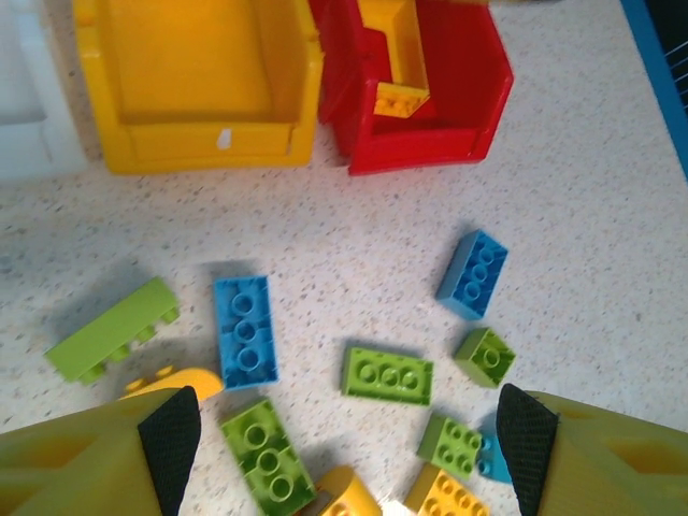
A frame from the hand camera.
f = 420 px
For the yellow-orange bin at pixel column 201, row 83 and the blue brick at pixel column 242, row 298, the object farther from the fingertips of the gripper is the yellow-orange bin.
Relative to the blue lego at pixel column 469, row 282, the blue brick at pixel column 242, row 298 is on the left in the image.
The vertical direction in the picture that takes the green square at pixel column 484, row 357 to the yellow-orange bin at pixel column 201, row 83 is up.
Carrying the green square to the blue brick at pixel column 242, row 298 means a horizontal move to the left in the frame.
